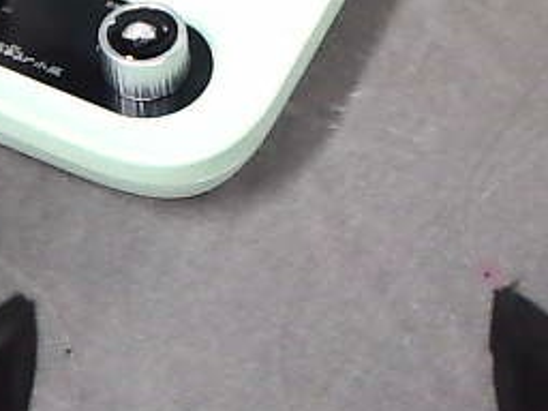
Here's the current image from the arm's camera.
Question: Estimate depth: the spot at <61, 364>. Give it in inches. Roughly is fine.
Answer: 14

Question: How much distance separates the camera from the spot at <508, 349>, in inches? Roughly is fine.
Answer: 5

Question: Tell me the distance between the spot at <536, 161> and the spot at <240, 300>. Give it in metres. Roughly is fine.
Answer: 0.14

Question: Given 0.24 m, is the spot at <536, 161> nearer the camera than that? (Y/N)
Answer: N

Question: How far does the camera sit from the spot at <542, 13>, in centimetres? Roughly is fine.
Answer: 47

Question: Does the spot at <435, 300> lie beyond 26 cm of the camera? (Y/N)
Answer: Y

